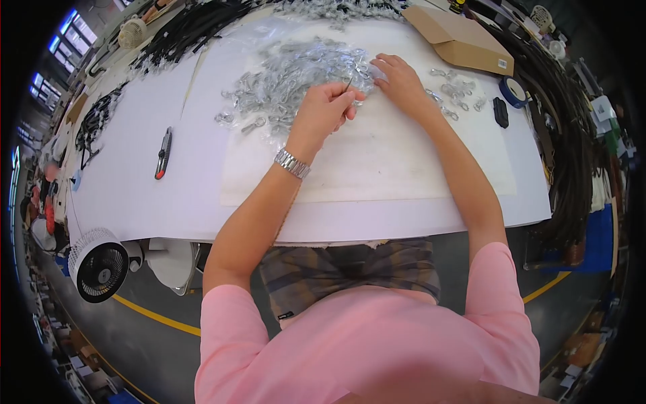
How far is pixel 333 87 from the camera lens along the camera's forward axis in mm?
303

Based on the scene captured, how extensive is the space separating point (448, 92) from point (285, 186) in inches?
18.86

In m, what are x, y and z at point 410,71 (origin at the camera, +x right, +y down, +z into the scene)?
(0.185, -0.295, 0.368)

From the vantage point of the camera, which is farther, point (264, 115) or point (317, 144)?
point (264, 115)

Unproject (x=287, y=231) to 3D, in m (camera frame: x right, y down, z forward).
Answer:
(-0.076, 0.054, 0.383)

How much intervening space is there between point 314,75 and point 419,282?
543 mm

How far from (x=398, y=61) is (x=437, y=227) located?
375mm

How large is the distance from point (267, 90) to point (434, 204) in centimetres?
43.5

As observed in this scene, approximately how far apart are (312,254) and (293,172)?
1.022 ft

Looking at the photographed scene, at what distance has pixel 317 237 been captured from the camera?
1.242ft

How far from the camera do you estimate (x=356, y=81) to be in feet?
1.25

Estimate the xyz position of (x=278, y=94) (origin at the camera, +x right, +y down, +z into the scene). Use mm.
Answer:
(-108, -237, 399)

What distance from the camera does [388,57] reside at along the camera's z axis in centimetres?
38.0

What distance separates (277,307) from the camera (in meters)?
0.48

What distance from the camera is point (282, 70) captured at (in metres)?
0.39

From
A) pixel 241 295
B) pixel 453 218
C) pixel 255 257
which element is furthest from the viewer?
pixel 453 218

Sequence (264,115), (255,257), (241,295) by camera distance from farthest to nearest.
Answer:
(264,115) → (255,257) → (241,295)

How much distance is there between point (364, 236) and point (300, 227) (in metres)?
0.12

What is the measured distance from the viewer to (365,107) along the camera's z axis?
413 millimetres

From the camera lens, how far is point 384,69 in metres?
0.37

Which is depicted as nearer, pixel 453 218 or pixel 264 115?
pixel 453 218

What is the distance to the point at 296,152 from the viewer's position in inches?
11.10
